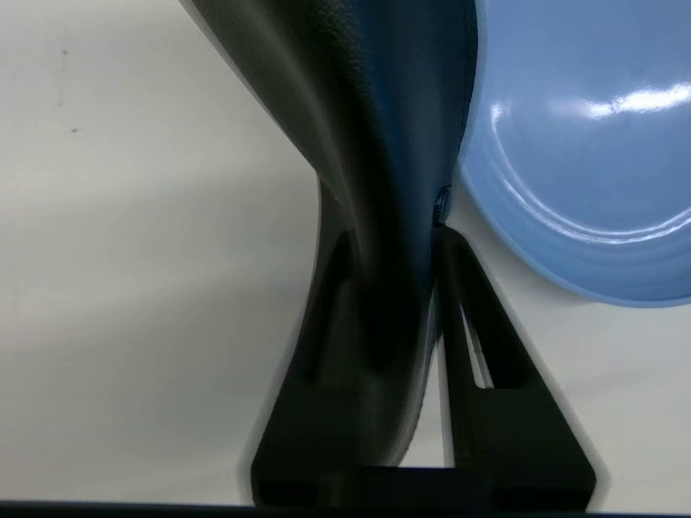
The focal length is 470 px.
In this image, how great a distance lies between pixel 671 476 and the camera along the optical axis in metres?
0.254

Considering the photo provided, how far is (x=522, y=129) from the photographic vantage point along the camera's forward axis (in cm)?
21.0

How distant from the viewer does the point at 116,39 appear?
193mm

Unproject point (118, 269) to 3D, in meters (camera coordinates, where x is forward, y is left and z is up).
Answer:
(0.197, 0.096, -0.004)

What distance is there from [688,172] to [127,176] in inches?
10.37

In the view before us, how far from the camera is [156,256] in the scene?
0.200 metres

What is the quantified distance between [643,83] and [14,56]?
276 millimetres

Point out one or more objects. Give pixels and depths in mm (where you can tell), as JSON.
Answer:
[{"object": "plate", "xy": [624, 180], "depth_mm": 220}, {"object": "case", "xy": [365, 108]}]

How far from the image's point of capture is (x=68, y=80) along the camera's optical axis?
189 mm

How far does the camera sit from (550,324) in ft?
0.765

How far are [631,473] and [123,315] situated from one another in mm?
272

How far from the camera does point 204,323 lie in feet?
0.668

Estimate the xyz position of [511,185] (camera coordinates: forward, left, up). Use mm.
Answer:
(209, -75, 33)

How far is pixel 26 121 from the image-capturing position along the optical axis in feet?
0.613
